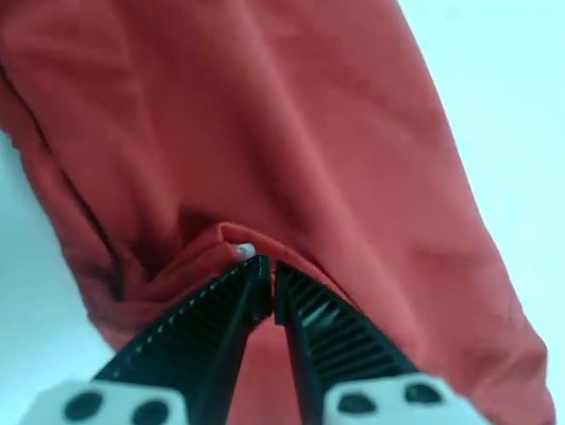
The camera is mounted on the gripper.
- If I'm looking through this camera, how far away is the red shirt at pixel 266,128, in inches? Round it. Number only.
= 5
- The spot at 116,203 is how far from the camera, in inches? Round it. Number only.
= 5
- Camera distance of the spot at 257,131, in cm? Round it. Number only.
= 13
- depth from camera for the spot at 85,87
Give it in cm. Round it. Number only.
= 12
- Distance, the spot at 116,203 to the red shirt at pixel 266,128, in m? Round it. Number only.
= 0.05
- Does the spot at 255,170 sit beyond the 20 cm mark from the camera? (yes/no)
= No
